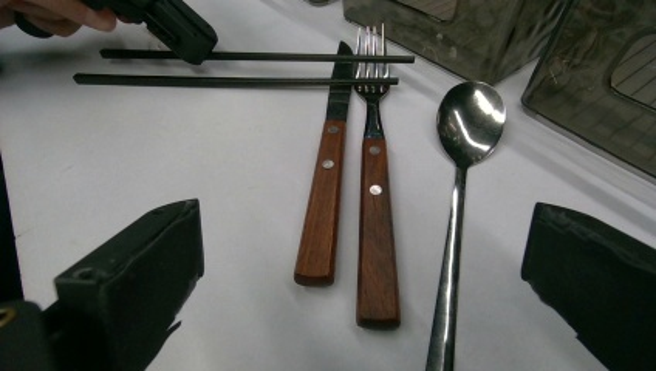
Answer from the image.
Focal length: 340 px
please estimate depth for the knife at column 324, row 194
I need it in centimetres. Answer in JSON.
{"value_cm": 15.7}
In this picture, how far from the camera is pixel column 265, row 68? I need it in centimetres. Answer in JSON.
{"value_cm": 24.9}
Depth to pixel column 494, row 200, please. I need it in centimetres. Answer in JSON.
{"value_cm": 16.1}
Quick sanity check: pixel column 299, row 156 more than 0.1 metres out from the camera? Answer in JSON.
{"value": true}
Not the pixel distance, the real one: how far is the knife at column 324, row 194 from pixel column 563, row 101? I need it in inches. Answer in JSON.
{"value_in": 5.4}
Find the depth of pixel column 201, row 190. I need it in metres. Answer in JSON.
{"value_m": 0.178}
